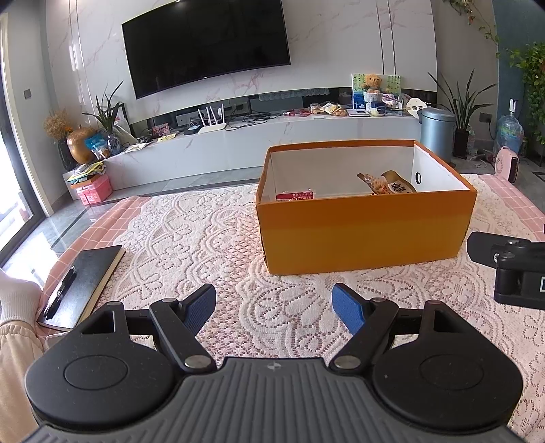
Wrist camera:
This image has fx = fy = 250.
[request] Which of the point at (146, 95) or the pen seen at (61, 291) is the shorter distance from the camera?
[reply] Looks like the pen seen at (61, 291).
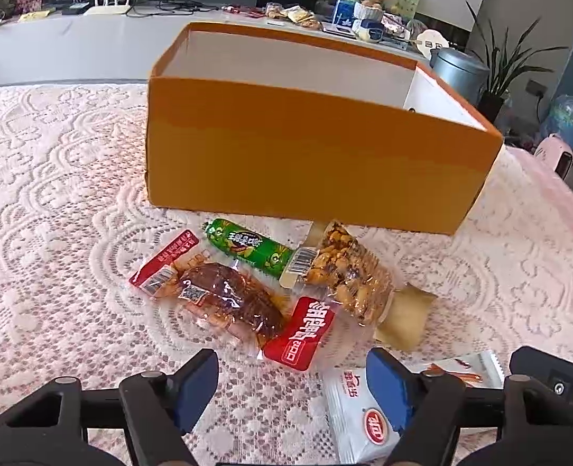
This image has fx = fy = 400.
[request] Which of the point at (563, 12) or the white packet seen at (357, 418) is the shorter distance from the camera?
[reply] Looks like the white packet seen at (357, 418).
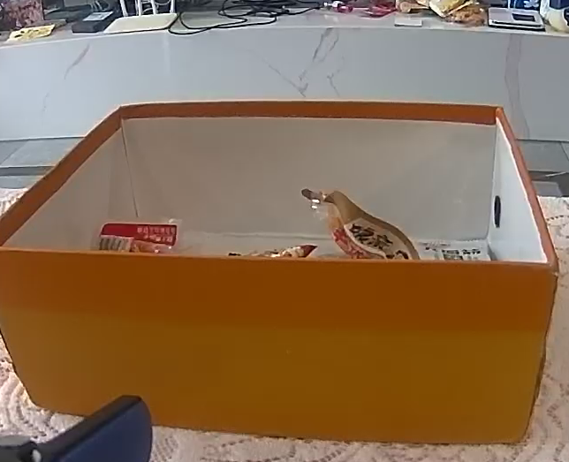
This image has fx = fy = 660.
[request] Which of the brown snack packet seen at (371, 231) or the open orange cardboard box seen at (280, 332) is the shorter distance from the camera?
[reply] Looks like the open orange cardboard box.
